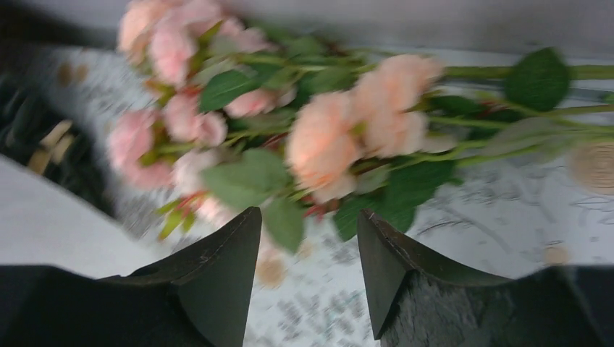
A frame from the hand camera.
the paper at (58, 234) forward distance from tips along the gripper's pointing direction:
8.7 centimeters
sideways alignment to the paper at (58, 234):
left: 27.6 centimeters
